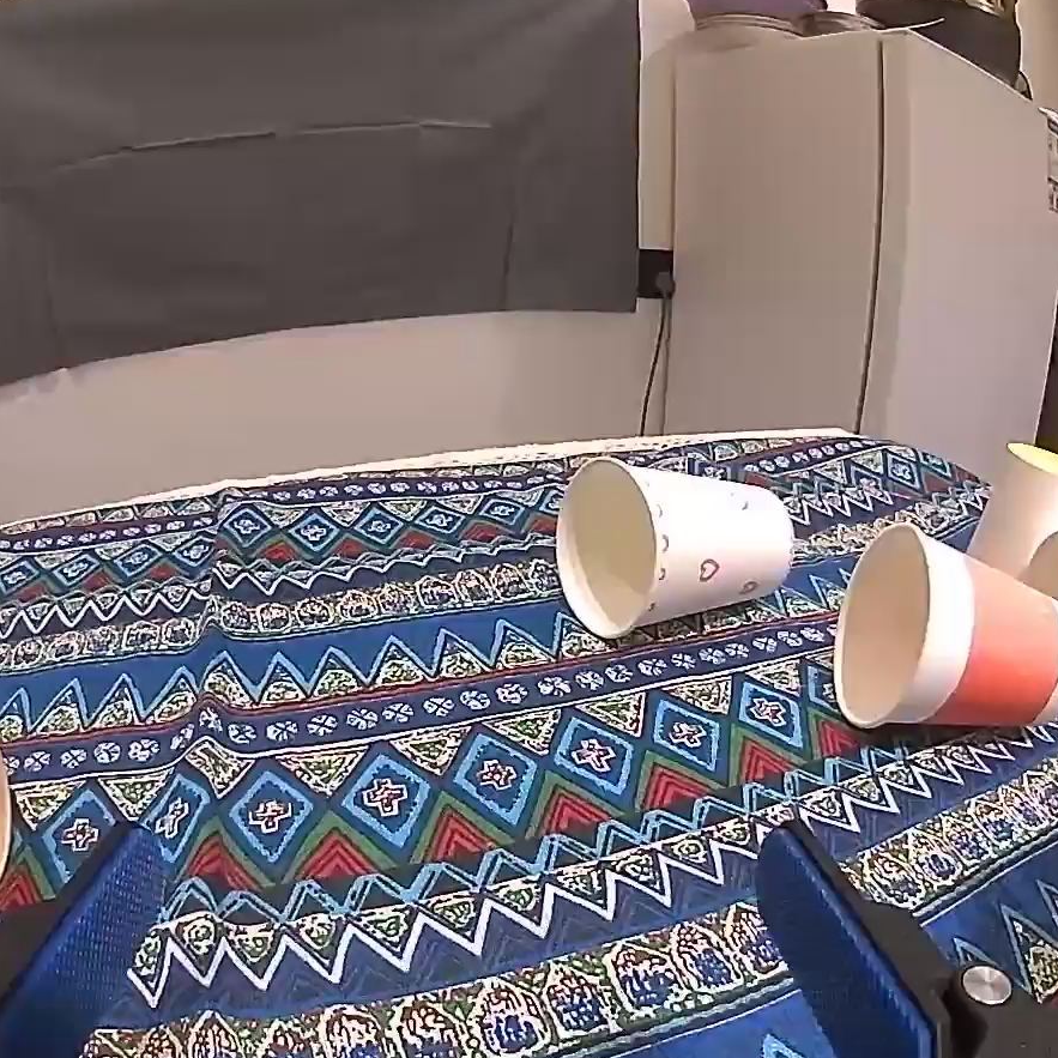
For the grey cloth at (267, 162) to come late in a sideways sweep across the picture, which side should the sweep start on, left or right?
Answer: Right
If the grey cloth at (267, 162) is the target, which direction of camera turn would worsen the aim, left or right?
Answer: Right
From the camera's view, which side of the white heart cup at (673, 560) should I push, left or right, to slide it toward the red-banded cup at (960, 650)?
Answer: Left
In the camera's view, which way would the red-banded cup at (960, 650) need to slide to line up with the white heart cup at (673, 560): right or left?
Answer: Left
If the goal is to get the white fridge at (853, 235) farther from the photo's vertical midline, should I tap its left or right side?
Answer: Left
